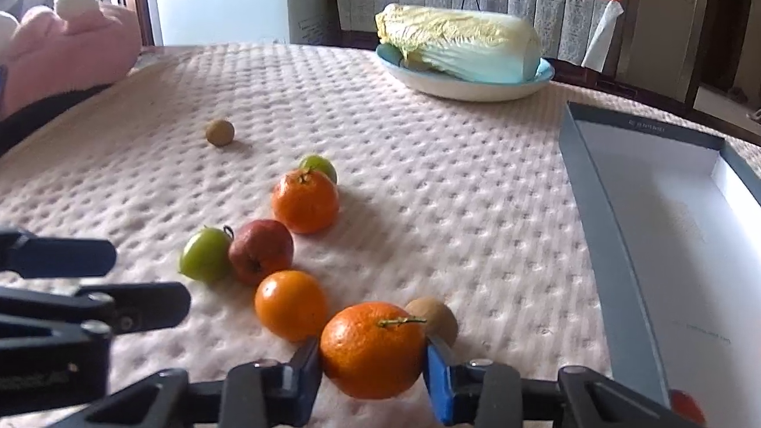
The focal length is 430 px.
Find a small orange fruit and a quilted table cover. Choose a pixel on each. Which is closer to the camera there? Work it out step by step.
Small orange fruit: pixel (370, 345), depth ~ 12.5 cm
Quilted table cover: pixel (457, 205), depth ~ 27.8 cm
Depths: 12.5 < 27.8
Closer to the camera: small orange fruit
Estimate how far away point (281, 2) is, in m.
1.614
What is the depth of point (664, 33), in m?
1.513
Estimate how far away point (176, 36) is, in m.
1.897
